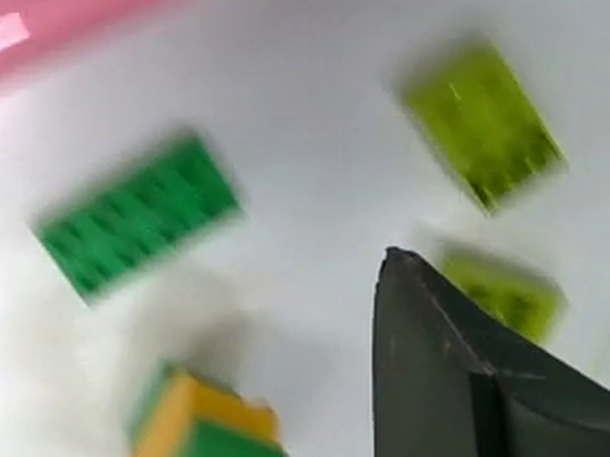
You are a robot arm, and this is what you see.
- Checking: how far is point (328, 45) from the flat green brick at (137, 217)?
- about 8.6cm
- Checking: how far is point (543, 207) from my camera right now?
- about 31.4cm
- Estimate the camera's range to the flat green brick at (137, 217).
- about 27.8cm
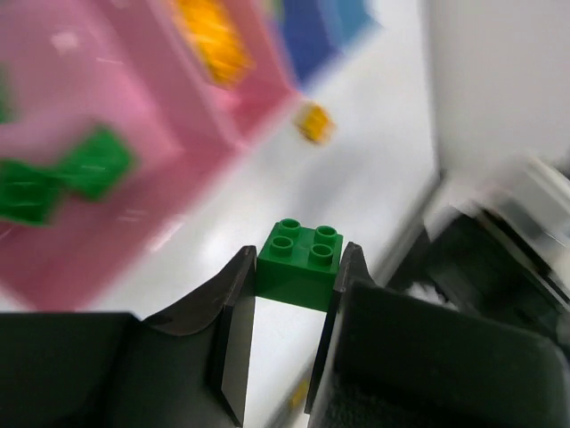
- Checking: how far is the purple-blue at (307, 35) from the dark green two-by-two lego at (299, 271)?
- about 26.8cm
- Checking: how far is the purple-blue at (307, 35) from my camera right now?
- about 32.0cm
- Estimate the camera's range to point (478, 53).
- about 65.3cm
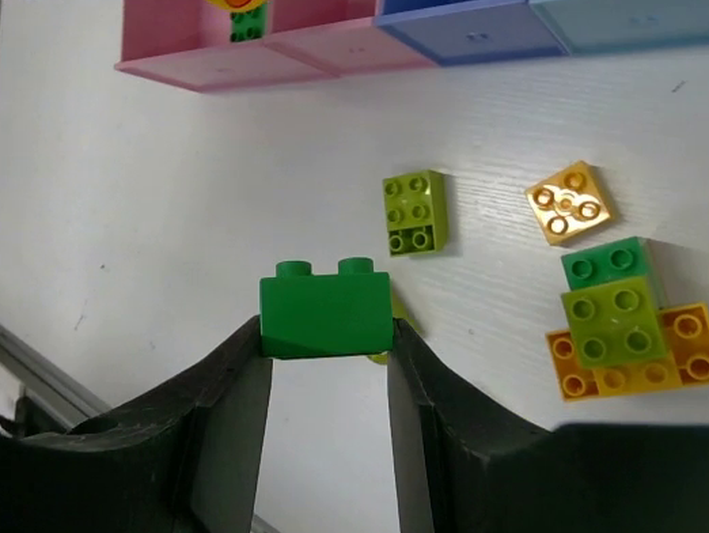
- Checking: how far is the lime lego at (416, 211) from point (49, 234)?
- about 46.8cm
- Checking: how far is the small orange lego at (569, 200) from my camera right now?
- about 25.9cm
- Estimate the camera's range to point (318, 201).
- about 37.0cm
